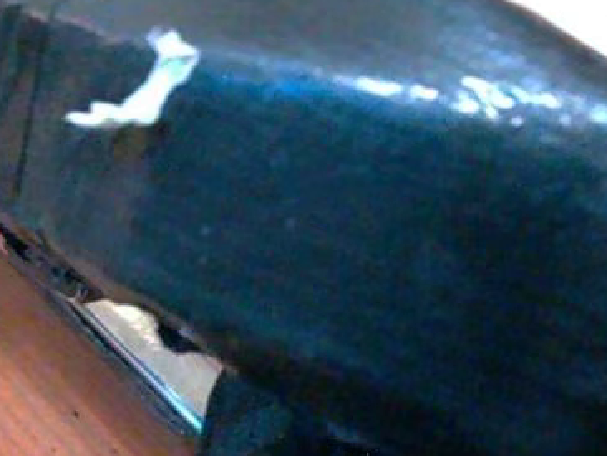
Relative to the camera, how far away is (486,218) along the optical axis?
44mm

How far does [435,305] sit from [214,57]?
24 millimetres

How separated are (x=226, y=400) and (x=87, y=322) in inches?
5.89

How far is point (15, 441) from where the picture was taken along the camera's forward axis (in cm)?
17.8

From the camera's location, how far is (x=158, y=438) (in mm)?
190

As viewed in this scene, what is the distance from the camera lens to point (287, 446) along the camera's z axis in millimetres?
63

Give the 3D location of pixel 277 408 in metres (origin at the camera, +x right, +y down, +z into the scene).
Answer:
(-0.002, 0.017, 0.065)

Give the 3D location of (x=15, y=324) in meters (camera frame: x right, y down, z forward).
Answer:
(-0.085, 0.028, 0.202)

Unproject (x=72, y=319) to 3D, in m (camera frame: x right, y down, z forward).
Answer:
(-0.070, 0.027, 0.207)

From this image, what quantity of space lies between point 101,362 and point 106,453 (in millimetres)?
29

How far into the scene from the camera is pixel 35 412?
7.27 inches

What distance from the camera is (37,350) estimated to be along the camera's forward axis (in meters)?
0.20

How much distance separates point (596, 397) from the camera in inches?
1.77

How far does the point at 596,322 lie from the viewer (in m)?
0.04

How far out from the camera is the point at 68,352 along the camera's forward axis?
0.660 feet

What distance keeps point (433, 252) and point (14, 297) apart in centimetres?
19.0
